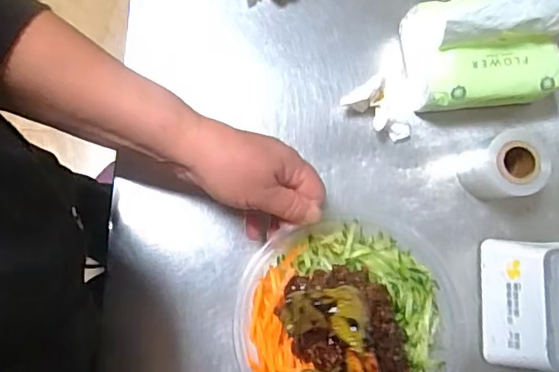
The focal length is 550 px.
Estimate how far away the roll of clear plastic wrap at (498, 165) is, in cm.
46.9
